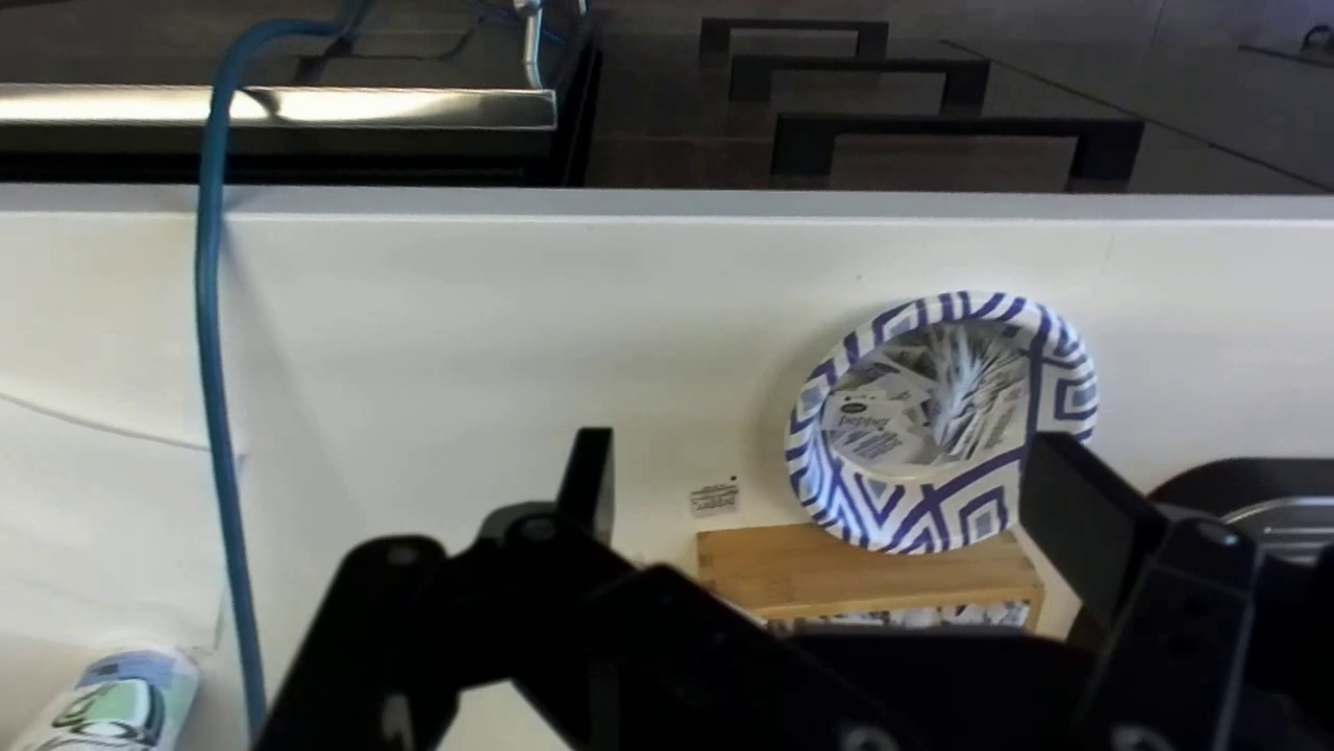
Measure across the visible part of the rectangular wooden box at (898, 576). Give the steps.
True span ≈ 17.5 cm
Endpoints: (698, 571), (1040, 581)
Apparent span = √((1040 - 698)² + (581 - 571)²) = 342 px
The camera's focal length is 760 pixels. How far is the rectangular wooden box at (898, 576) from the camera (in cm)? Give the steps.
Distance from the camera = focal length · true span / apparent span = 760 · 17.5 / 342 = 38.9 cm
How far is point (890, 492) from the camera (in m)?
0.416
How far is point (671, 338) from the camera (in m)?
0.371
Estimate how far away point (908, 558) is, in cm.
41.1
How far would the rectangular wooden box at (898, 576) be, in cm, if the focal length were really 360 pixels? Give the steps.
Distance from the camera = focal length · true span / apparent span = 360 · 17.5 / 342 = 18.4 cm
